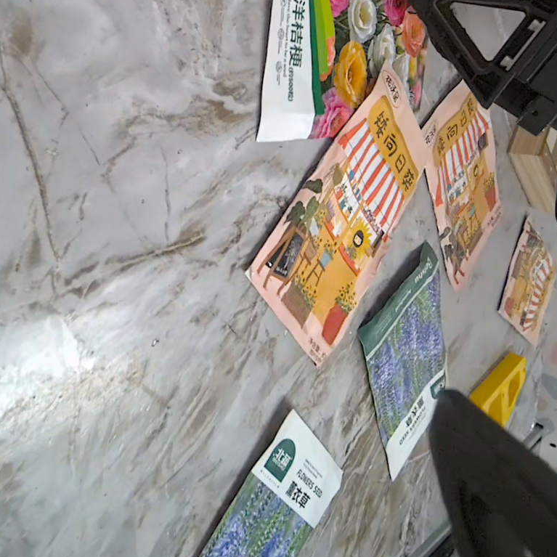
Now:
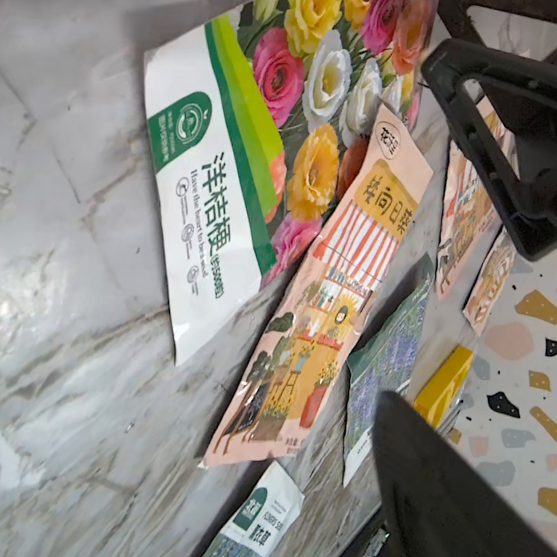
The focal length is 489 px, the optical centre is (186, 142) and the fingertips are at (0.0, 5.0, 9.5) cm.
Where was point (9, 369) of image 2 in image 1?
[65, 272]
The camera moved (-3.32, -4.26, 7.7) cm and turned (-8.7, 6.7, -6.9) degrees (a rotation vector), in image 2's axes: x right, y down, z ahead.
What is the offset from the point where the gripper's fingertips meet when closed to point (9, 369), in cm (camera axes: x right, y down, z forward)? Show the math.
In image 1: (65, 272)
Lens distortion: small
Without the rotation = (65, 272) rotated by (8.7, -6.7, 6.9) degrees = (-4, 180)
Disparity in y = 180 - 369 = -189 px
Pixels from centre = 180 - 142 = 38 px
Depth = (focal length * move down - pixels from centre * move ahead) / disparity = (489 * (-4.26) - 38 * 7.7) / (-189) = (-2083.14 - 292.6) / (-189) = -2375.74 / (-189) = 12.6 cm
Right of the camera ~ -4.5 cm
Down from the camera ~ 5.4 cm
From the fingertips = (right, down, depth) - fingertips = (-4.5, 5.4, 12.6) - (0.0, 5.0, 9.5) = (-4.5, 0.4, 3.1) cm
Between the fingers? no
